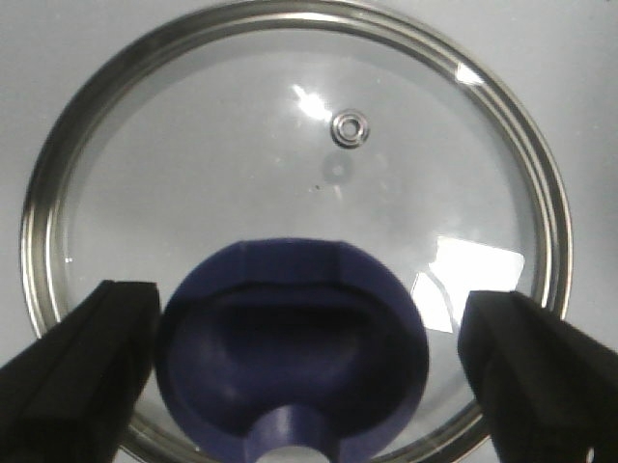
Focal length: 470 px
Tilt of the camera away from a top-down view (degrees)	16
